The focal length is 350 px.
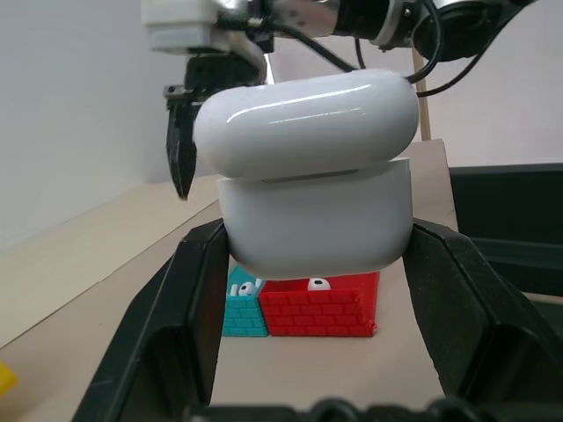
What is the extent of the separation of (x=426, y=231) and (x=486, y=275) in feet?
0.067

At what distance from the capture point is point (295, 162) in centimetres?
7.5

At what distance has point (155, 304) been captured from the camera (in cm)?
6.3

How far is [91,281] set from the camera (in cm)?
40.0

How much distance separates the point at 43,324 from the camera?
1.084ft

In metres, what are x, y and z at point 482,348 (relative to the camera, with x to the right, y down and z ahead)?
(0.035, 0.024, 0.060)

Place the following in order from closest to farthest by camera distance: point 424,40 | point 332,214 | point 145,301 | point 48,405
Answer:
point 145,301 < point 332,214 < point 48,405 < point 424,40

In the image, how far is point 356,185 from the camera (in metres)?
0.083

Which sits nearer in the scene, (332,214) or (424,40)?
(332,214)

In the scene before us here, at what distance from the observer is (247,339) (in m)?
0.243

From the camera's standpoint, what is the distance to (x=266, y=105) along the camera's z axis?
0.072 m

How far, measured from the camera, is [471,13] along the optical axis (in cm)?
27.5

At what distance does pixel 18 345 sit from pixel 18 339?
0.013 m

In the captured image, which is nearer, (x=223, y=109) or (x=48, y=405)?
(x=223, y=109)

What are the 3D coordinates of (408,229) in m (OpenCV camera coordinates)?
(0.032, 0.004, 0.087)

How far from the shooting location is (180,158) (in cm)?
25.1

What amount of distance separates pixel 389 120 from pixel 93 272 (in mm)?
445

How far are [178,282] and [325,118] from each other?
1.73 inches

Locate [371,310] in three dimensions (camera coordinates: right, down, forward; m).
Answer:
(0.058, 0.063, 0.224)

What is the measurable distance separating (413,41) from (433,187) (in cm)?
18.4

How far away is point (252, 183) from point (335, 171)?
20mm

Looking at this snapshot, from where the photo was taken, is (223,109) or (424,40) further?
(424,40)

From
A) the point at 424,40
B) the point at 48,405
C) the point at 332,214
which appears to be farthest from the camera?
the point at 424,40
